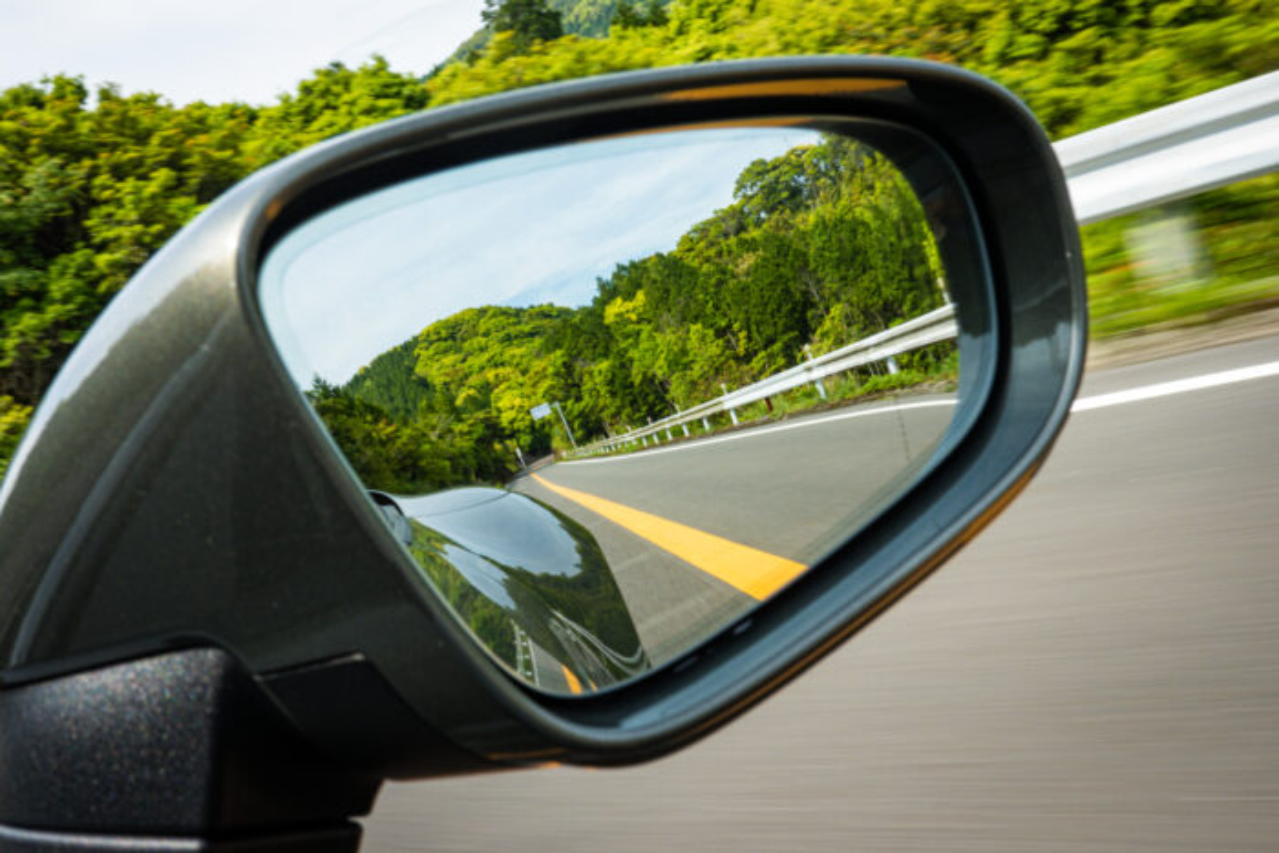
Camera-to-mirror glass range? 13.8 inches or so.
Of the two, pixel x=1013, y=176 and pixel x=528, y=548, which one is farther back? That would be pixel x=1013, y=176.
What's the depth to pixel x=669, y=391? Pixel x=669, y=391 sits about 14.4 inches away.
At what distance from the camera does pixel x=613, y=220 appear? Around 13.6 inches.
